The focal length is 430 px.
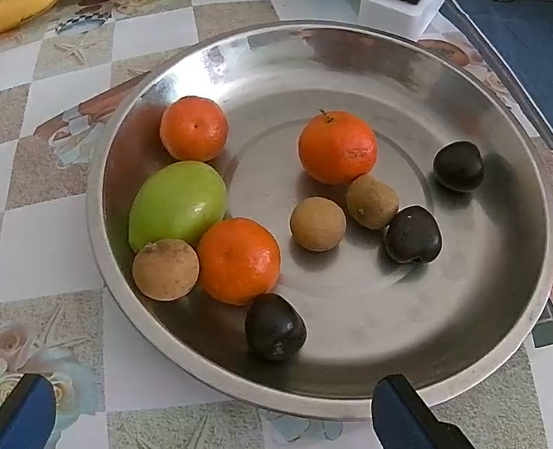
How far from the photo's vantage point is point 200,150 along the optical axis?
22.0cm

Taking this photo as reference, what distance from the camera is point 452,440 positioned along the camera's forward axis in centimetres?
7.9

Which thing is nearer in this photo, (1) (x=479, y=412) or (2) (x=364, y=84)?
(1) (x=479, y=412)

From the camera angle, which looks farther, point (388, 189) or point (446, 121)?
point (446, 121)

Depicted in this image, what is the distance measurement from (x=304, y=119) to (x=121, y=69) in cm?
14.0

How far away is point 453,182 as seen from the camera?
22.1cm

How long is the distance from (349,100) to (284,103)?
4.1 centimetres

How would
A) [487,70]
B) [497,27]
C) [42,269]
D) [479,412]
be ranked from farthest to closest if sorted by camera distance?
[497,27] > [487,70] > [42,269] > [479,412]

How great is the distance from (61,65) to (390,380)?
318 mm

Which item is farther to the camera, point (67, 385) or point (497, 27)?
point (497, 27)

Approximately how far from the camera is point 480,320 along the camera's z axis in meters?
0.179

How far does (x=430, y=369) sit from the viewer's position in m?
0.161

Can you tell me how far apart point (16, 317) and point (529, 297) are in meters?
0.243

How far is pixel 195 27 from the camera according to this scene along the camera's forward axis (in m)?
0.311

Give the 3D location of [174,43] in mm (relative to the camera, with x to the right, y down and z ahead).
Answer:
(-72, -138, 299)

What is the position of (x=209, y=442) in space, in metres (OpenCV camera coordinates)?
(-0.026, 0.089, 0.160)

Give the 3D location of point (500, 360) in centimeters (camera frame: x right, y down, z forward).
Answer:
(9.0, 5.0, 14.7)

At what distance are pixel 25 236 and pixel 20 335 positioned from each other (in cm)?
6.0

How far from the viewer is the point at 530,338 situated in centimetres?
18.5

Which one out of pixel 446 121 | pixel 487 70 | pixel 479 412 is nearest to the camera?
pixel 479 412

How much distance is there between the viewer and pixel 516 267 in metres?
0.186

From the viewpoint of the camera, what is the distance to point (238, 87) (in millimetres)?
261

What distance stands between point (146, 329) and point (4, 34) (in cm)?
36.4
